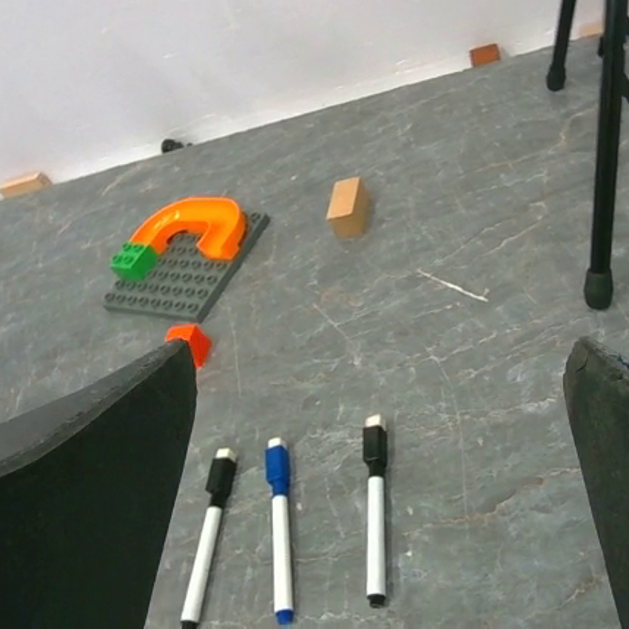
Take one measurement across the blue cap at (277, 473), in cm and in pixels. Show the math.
Real size ≈ 3.5 cm
Endpoints: (277, 439), (277, 494)
Size in pixels = 494 − 439 = 55 px
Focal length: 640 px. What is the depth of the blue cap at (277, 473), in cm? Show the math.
Distance = focal length × real size ÷ size in pixels = 640 × 3.5 ÷ 55 = 40.7 cm
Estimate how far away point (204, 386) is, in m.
0.490
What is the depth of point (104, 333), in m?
0.581
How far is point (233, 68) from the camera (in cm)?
73.7
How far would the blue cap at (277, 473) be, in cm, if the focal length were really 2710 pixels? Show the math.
Distance = focal length × real size ÷ size in pixels = 2710 × 3.5 ÷ 55 = 172.5 cm
